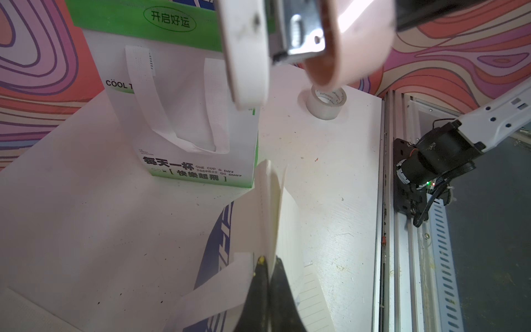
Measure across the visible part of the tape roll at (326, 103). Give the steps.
Physical size ≈ 10.1 cm
Edge pixels: (305, 102), (344, 104)
Apparent size = √((344 - 305)² + (104 - 102)²) = 39 px
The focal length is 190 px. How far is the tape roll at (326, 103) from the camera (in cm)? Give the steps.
Distance from the camera = focal length · physical size / apparent size = 190 · 10.1 / 39 = 49.2 cm
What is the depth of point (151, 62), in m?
0.206
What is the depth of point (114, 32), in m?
0.191
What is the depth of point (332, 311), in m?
0.303
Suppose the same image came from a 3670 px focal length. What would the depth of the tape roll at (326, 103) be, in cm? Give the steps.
Distance from the camera = focal length · physical size / apparent size = 3670 · 10.1 / 39 = 950.4 cm
